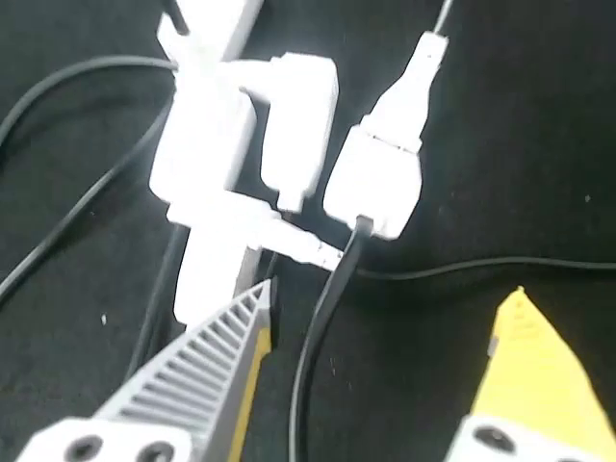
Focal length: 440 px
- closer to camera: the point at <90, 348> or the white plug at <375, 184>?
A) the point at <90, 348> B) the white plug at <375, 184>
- B)
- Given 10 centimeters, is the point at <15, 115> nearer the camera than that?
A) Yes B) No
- B)
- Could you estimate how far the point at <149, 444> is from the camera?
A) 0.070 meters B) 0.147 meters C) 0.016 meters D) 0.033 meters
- A)
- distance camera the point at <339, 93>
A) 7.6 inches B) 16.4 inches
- A)
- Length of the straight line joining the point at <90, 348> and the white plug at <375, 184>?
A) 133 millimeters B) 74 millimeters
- A)
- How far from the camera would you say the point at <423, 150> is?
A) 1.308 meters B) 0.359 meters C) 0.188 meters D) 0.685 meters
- C)
